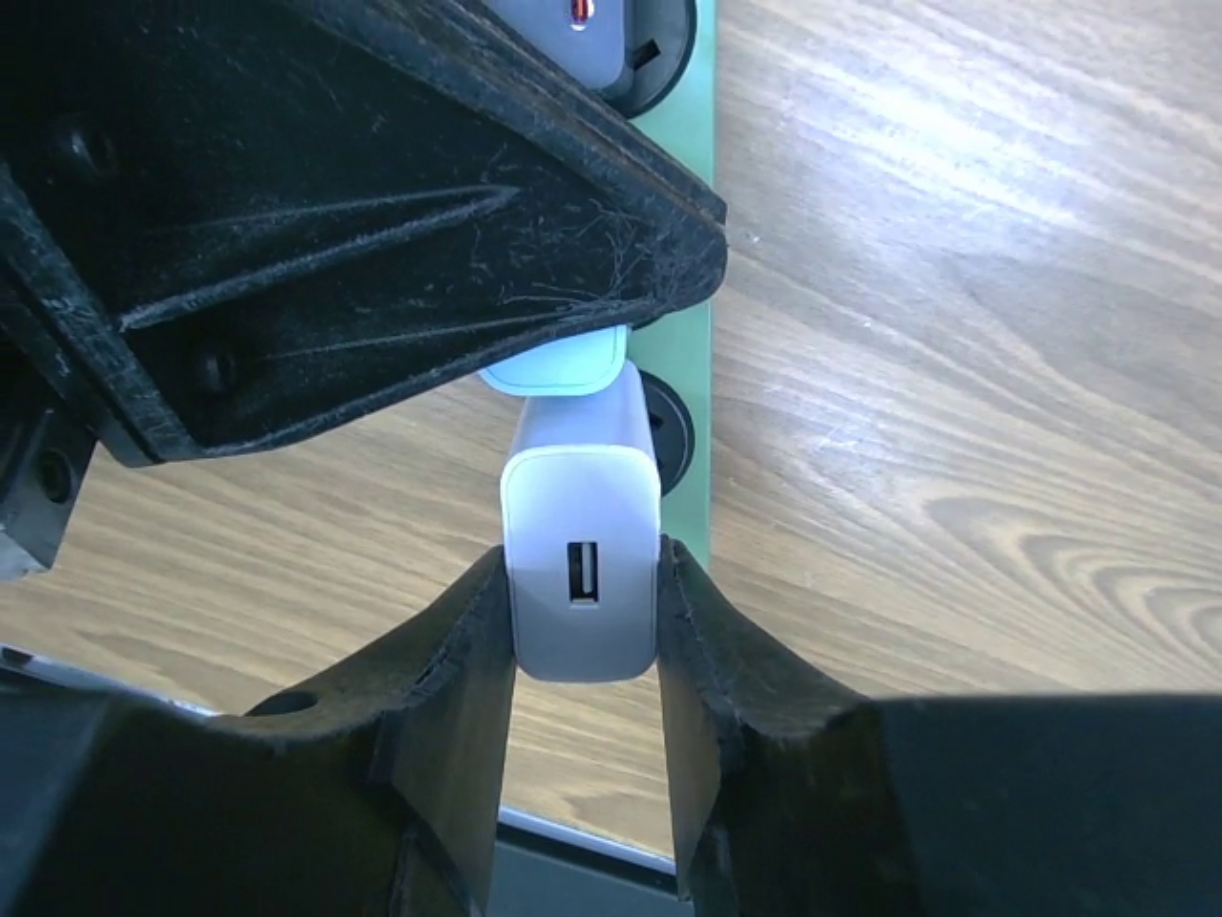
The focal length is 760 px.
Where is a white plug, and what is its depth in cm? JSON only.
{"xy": [579, 478], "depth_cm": 12.0}
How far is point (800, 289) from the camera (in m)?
0.212
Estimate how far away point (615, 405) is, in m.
0.132
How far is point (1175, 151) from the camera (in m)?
0.196
